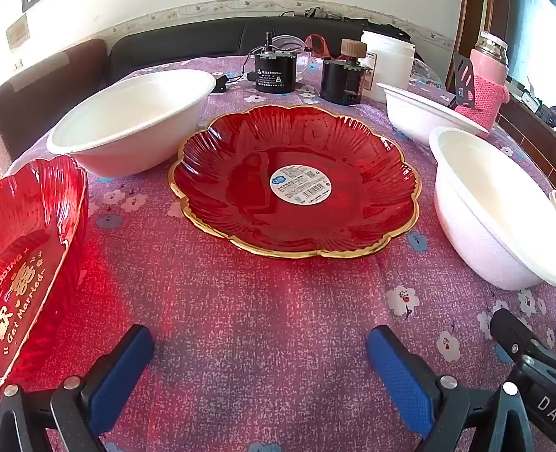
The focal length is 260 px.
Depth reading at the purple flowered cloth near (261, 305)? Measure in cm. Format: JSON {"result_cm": 11.8}
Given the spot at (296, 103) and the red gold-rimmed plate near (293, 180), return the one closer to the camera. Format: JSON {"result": "red gold-rimmed plate near (293, 180)"}
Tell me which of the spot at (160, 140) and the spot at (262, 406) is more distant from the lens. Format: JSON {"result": "spot at (160, 140)"}
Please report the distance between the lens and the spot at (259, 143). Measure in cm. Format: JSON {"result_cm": 20.1}
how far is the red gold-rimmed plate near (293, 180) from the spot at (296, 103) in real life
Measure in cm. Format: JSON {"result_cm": 15.8}
